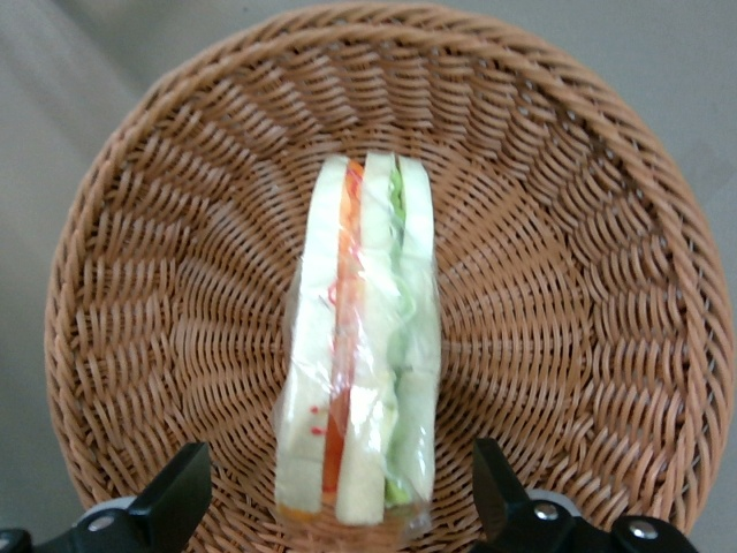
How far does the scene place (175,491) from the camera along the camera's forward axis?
0.394ft

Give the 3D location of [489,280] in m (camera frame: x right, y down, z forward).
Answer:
(0.058, -0.001, 0.218)

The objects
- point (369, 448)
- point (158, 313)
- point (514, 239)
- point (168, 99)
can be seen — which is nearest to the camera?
point (369, 448)

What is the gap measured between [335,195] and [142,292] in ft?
0.408

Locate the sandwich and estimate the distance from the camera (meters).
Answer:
[362,346], 0.134 meters

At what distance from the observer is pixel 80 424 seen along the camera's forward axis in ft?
0.659

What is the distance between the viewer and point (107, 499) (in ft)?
0.647

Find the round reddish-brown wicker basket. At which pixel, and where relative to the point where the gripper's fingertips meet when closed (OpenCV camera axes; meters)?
[554,288], offset (0.098, -0.050, 0.047)

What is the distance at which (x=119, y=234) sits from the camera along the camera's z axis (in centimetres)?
20.7

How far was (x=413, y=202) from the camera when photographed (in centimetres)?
16.7

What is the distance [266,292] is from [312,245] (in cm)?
8.6

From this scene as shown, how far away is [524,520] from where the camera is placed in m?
0.099

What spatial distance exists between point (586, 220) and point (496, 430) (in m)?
0.108

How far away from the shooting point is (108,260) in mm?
207

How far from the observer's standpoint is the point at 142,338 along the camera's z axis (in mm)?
226

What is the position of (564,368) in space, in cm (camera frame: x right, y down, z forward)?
(9.2, 4.1, 21.2)

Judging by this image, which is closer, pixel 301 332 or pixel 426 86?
pixel 301 332

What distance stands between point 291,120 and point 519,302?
0.140m

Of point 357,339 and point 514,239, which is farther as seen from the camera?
point 514,239
